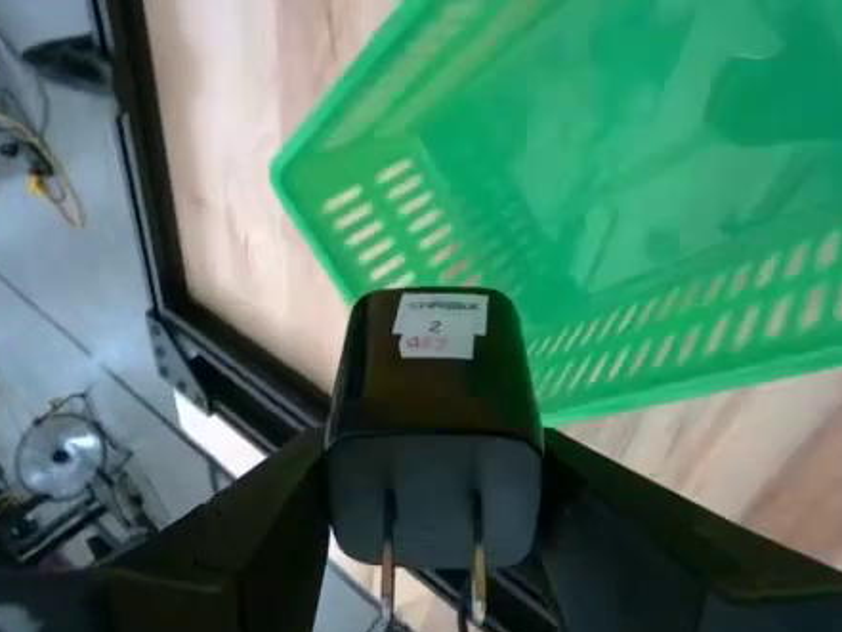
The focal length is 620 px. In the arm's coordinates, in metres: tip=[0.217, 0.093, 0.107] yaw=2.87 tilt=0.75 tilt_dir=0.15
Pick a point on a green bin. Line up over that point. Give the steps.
Green bin: at (625, 210)
Spot straight below the gripper: (435, 458)
Offset right in the picture ≈ -0.017 m, ignoring height (the point only appears right of the landing spot because of the viewpoint)
Offset up in the picture ≈ 0.001 m
Picture right, in the arm's axes = (cos(yaw), sin(yaw)) = (cos(2.87), sin(2.87)) = (-0.963, 0.268)
Picture up, in the arm's axes = (-sin(yaw), cos(yaw)) = (-0.268, -0.963)
Move = offset right × picture right + offset up × picture up = -0.017 × (-0.963, 0.268) + 0.001 × (-0.268, -0.963) = (0.016, -0.006) m
New position = tip + move = (0.217, 0.093) + (0.016, -0.006) = (0.233, 0.087) m
Distance to move = √(0.016² + (-0.006)²) = 0.017 m
Lined up before the move (within 0.02 m)? 0.017 < 0.02, so yes
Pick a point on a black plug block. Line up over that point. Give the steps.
Black plug block: at (430, 390)
Spot straight below the gripper: (435, 458)
Offset right in the picture ≈ 0.002 m
Offset up in the picture ≈ 0.020 m
Picture right, in the arm's axes = (cos(yaw), sin(yaw)) = (cos(2.87), sin(2.87)) = (-0.963, 0.268)
Picture up, in the arm's axes = (-sin(yaw), cos(yaw)) = (-0.268, -0.963)
Move = offset right × picture right + offset up × picture up = 0.002 × (-0.963, 0.268) + 0.020 × (-0.268, -0.963) = (-0.007, -0.019) m
New position = tip + move = (0.217, 0.093) + (-0.007, -0.019) = (0.210, 0.074) m
Distance to move = √((-0.007)² + (-0.019)²) = 0.02025 m
Lined up before the move (within 0.02 m)? 0.02025 ≥ 0.02, so no
